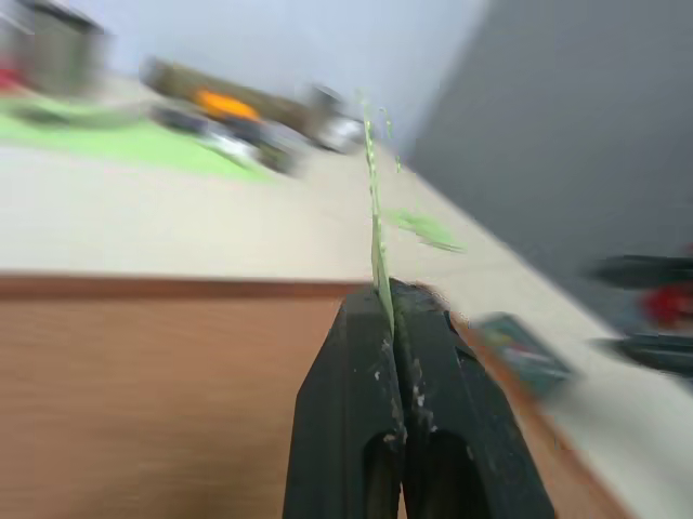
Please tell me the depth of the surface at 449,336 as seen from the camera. 7 centimeters
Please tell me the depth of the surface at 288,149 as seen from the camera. 53 centimeters
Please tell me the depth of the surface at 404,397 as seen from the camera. 6 centimeters
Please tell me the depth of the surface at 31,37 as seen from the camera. 38 centimeters
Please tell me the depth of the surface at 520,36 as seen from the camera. 84 centimeters
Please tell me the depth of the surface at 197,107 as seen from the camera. 57 centimeters
